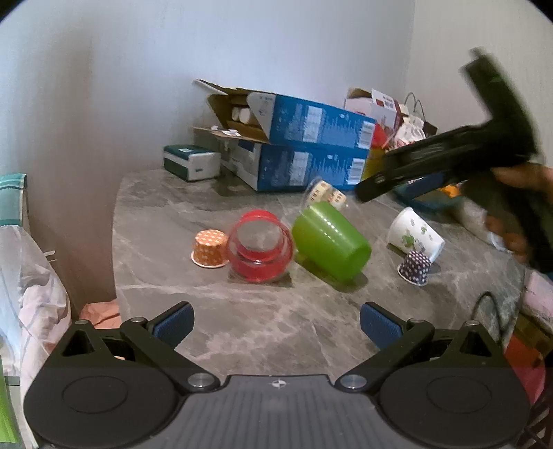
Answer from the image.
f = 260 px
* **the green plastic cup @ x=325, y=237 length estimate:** 9.4 cm.
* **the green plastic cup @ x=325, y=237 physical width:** 6.2 cm.
